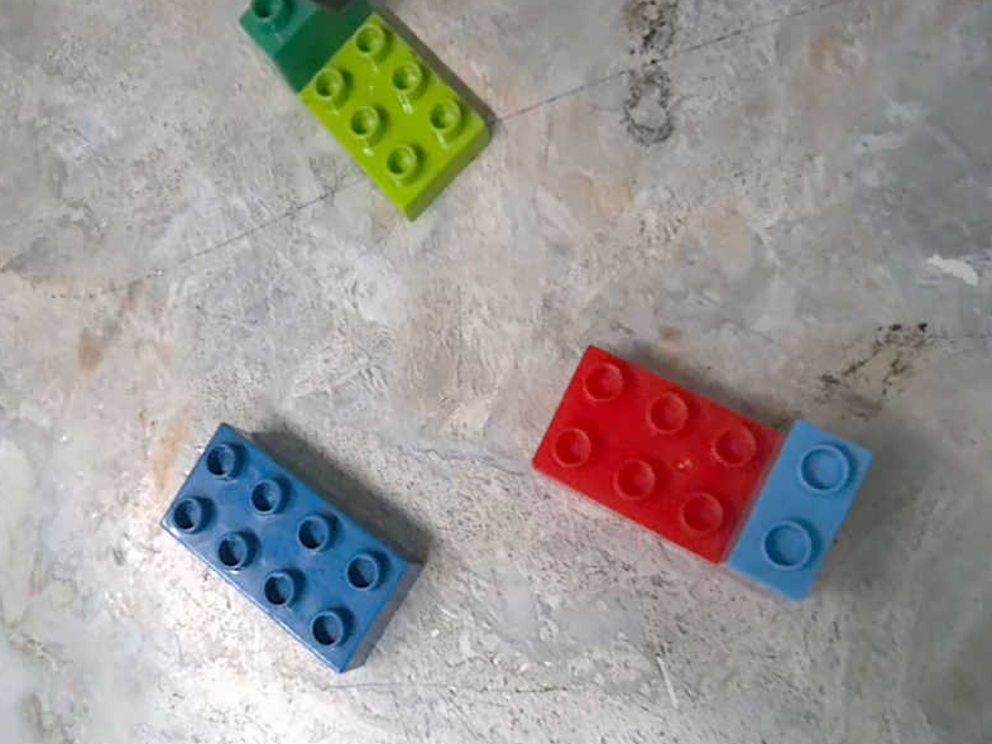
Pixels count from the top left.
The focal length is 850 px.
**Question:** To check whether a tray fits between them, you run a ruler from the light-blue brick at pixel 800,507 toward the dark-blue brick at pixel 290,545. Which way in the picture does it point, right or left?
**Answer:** left

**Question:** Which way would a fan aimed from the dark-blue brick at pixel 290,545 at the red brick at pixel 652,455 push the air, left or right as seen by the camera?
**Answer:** right

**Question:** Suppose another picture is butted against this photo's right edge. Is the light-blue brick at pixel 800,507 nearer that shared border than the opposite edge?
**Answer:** yes

